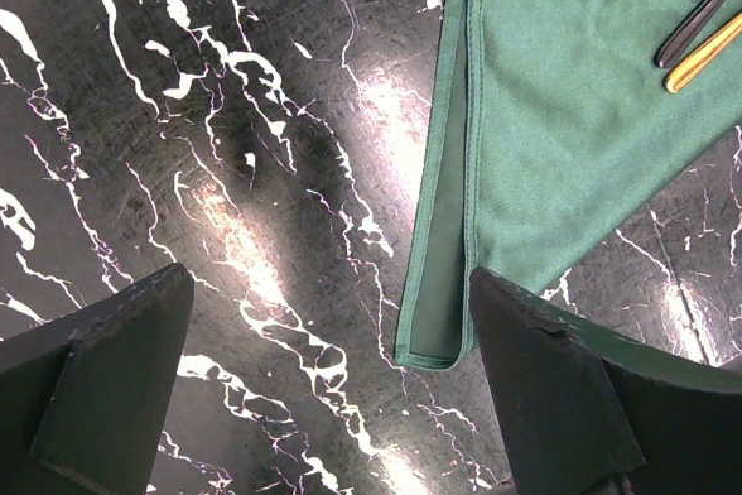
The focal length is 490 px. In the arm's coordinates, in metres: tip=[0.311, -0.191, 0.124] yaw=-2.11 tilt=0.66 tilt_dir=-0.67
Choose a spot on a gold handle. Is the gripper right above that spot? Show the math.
Gold handle: at (714, 44)
Where the gripper would land: (314, 205)
Offset right in the picture ≈ 0.207 m
Offset up in the picture ≈ 0.086 m
Picture right, in the arm's axes = (cos(yaw), sin(yaw)) = (cos(-2.11), sin(-2.11)) = (-0.513, -0.858)
Picture up, in the arm's axes = (-sin(yaw), cos(yaw)) = (0.858, -0.513)
Move = offset right × picture right + offset up × picture up = 0.207 × (-0.513, -0.858) + 0.086 × (0.858, -0.513) = (-0.032, -0.222) m
Goal = tip + move = (0.311, -0.191) + (-0.032, -0.222) = (0.279, -0.413) m
Distance to move = √((-0.032)² + (-0.222)²) = 0.224 m
Lined up (within 0.02 m)? 0.224 ≥ 0.02, so no
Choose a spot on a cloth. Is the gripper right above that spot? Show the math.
Cloth: at (558, 130)
Where the gripper would land: (314, 205)
Offset right in the picture ≈ 0.129 m
Offset up in the picture ≈ 0.040 m
Picture right, in the arm's axes = (cos(yaw), sin(yaw)) = (cos(-2.11), sin(-2.11)) = (-0.513, -0.858)
Picture up, in the arm's axes = (-sin(yaw), cos(yaw)) = (0.858, -0.513)
Move = offset right × picture right + offset up × picture up = 0.129 × (-0.513, -0.858) + 0.040 × (0.858, -0.513) = (-0.032, -0.131) m
Goal = tip + move = (0.311, -0.191) + (-0.032, -0.131) = (0.279, -0.322) m
Distance to move = √((-0.032)² + (-0.131)²) = 0.135 m
Lined up (within 0.02 m)? 0.135 ≥ 0.02, so no
